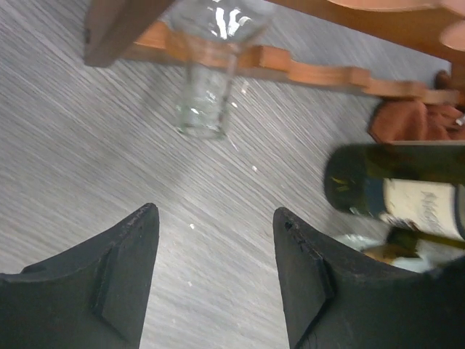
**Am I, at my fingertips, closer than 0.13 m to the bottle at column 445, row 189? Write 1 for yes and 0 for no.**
0

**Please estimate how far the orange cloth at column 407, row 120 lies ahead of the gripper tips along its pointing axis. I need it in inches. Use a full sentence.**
The gripper's remaining advance to be level with the orange cloth at column 407, row 120 is 7.4 in.

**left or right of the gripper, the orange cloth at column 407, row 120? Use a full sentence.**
To bring the tool in line with the orange cloth at column 407, row 120, nudge it right.

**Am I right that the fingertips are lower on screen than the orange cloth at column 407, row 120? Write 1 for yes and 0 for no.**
1.

